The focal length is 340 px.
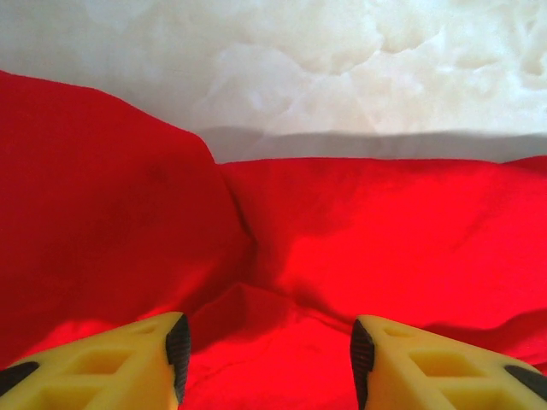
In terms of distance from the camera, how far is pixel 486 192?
13.9 cm

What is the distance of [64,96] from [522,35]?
0.18m

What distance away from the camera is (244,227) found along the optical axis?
112mm

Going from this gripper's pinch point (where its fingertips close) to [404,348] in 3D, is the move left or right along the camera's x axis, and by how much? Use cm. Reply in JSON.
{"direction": "right", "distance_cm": 2.8}

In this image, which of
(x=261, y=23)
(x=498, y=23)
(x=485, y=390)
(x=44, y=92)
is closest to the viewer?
(x=485, y=390)

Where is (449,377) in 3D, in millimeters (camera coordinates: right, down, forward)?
(33, 31, 60)

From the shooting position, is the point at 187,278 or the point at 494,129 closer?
the point at 187,278

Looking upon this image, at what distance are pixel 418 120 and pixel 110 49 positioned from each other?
12.0 cm

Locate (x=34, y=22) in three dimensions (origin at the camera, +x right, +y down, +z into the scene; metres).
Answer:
(-0.068, -0.054, 0.097)

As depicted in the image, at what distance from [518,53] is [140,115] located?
16.4 centimetres

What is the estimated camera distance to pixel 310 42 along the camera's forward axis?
122 mm

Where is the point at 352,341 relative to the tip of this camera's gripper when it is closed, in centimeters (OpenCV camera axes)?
(2.3, 0.3, 0.0)

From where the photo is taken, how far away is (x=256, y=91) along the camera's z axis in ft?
0.39

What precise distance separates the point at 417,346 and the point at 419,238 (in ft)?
0.24

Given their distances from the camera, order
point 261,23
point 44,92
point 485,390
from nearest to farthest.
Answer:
point 485,390 → point 44,92 → point 261,23

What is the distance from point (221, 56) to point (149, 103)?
2.9cm

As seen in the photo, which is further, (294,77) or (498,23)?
(498,23)

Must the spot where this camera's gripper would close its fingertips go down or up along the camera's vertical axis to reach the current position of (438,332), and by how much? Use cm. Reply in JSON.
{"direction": "down", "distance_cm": 2.5}

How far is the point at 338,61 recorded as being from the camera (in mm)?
126

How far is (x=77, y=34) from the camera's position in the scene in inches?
3.97

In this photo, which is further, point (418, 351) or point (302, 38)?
point (302, 38)

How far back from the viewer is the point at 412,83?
0.14 meters

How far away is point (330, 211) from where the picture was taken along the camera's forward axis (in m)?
0.12

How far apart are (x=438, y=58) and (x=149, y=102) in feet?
0.38

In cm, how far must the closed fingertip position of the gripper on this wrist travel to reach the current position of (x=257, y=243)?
3.0

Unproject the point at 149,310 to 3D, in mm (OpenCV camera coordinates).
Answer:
(-37, 32, 104)

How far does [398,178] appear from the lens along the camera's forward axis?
5.01 inches
